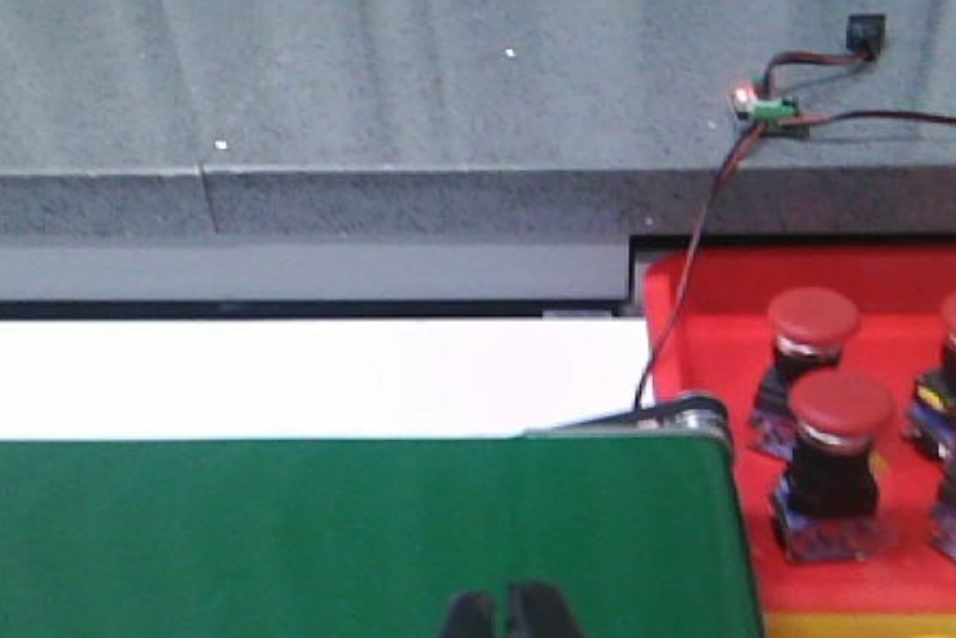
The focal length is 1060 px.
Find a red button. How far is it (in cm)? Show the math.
Pixel: (810, 315)
Opposite edges: (769, 317), (858, 317)
Size in pixels = 858 - 769 = 89 px
Actual size ≈ 3.6 cm
Depth = focal length · actual size / size in pixels = 1060 · 3.6 / 89 = 42.9 cm
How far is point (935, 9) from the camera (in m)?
0.690
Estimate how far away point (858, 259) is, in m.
0.560
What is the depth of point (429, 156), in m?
0.545
